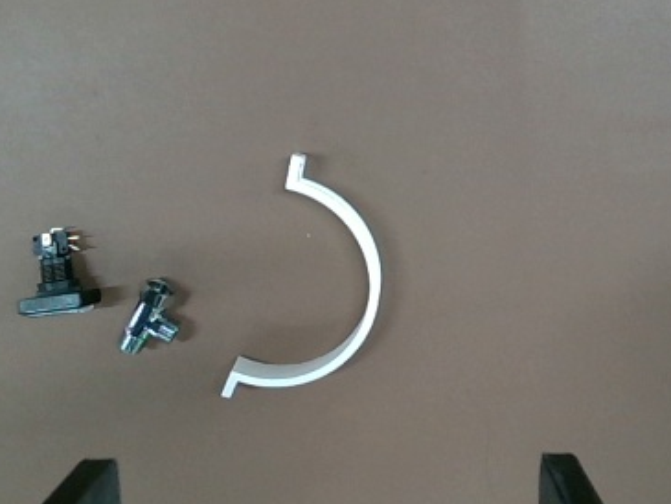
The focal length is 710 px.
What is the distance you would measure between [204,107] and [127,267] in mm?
140

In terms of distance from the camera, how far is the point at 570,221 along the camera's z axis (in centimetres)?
52.2

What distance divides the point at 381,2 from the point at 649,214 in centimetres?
25.2

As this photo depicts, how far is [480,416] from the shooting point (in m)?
0.563

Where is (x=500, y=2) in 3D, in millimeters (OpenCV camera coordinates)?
(119, -179, 493)

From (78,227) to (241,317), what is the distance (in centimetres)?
14.4

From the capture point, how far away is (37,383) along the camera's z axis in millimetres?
595

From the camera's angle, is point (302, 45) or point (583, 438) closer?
point (302, 45)

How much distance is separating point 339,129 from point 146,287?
19.5cm

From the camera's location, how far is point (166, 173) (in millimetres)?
547

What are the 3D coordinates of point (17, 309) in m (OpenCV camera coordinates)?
(-0.251, 0.045, 0.583)

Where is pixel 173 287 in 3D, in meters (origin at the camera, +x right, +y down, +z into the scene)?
(-0.125, 0.027, 0.566)

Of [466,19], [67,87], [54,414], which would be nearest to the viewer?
[466,19]

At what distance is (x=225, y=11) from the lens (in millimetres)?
515

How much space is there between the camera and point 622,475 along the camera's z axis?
56.2cm

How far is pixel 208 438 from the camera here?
0.591m

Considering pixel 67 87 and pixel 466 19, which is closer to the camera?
pixel 466 19

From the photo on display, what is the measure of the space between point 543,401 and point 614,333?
0.077 metres

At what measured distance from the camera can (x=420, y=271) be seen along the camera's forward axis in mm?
542

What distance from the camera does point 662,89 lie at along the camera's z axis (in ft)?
1.620

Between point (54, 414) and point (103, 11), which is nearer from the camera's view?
point (103, 11)

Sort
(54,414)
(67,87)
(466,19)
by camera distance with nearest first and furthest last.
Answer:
(466,19)
(67,87)
(54,414)

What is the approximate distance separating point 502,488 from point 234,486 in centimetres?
21.7
